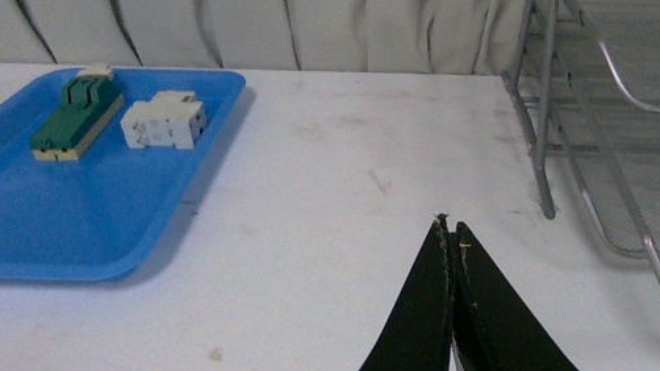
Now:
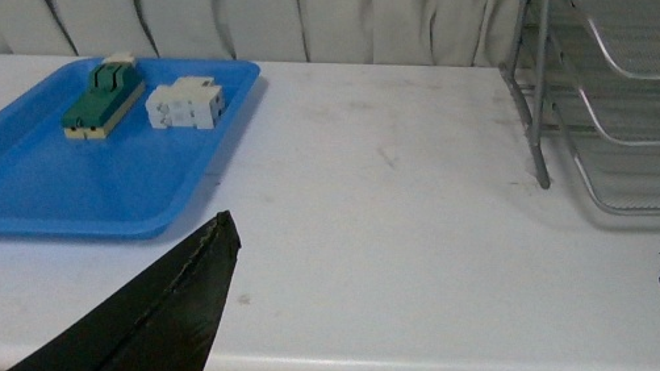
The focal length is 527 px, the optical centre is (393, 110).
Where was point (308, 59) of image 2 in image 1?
[298, 67]
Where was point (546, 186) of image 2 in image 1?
[551, 215]
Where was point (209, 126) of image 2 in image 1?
[189, 146]
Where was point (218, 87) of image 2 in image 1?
[199, 103]
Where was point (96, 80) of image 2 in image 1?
[69, 96]
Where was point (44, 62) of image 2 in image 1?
[19, 71]
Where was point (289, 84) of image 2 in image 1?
[278, 96]
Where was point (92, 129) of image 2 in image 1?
[63, 151]
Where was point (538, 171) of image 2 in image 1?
[542, 199]
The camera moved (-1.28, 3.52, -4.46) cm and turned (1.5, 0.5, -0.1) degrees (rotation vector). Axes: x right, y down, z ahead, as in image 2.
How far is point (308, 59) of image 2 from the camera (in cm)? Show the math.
In image 1: (298, 67)
Lens distortion: small
With the camera's turn undone = (298, 67) rotated by (-1.5, -0.5, 0.1) degrees = (293, 81)
Disparity in y = 81 - 59 = 22 px
Pixels from centre = 81 - 110 = -29 px
Depth = (focal length · move down - pixels from centre · move ahead) / disparity = (527 · 3.52 - (-29) · (-4.46)) / 22 = (1855.04 - 129.34) / 22 = 1725.7 / 22 = 78.4 cm
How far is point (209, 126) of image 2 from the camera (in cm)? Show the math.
In image 1: (189, 146)
Lens distortion: small
With the camera's turn undone = (189, 146) rotated by (-1.5, -0.5, 0.1) degrees = (183, 160)
Disparity in y = 160 - 126 = 34 px
Pixels from centre = 160 - 110 = 50 px
Depth = (focal length · move down - pixels from centre · move ahead) / disparity = (527 · 3.52 - 50 · (-4.46)) / 34 = (1855.04 - (-223)) / 34 = 2078.04 / 34 = 61.1 cm
